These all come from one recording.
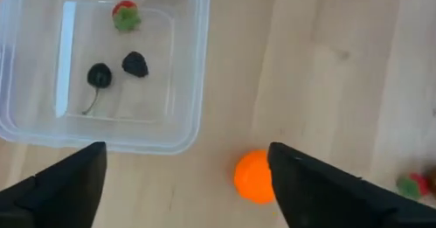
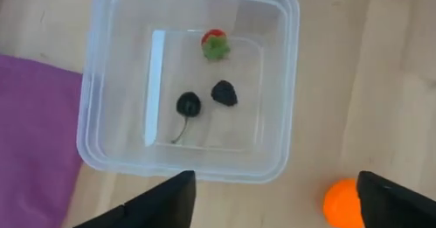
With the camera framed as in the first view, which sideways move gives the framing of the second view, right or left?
left

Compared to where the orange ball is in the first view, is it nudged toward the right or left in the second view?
right

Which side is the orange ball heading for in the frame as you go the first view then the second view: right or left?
right

